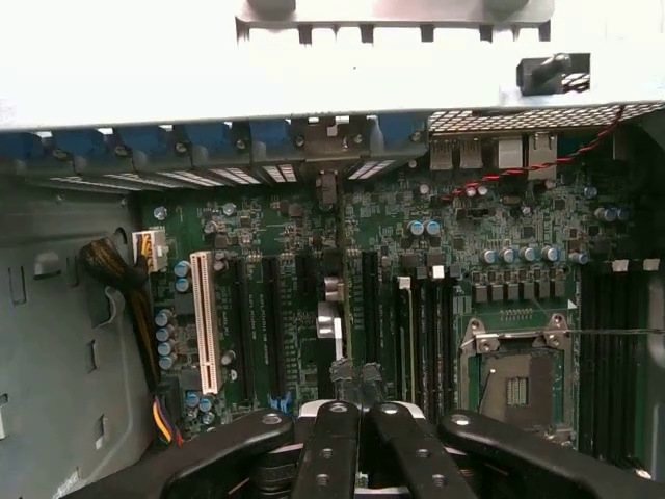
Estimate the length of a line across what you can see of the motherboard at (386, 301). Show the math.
Real span ≈ 31.4 cm
Opposite edges: (153, 301), (636, 301)
Span in pixels = 636 − 153 = 483 px
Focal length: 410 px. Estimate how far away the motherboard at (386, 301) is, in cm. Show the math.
Depth = focal length × real span / span in pixels = 410 × 31.4 / 483 = 26.7 cm
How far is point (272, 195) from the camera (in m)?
0.251
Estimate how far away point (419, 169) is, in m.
0.252
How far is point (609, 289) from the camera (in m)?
0.267
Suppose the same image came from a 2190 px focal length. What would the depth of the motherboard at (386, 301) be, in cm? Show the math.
Depth = focal length × real span / span in pixels = 2190 × 31.4 / 483 = 142.4 cm
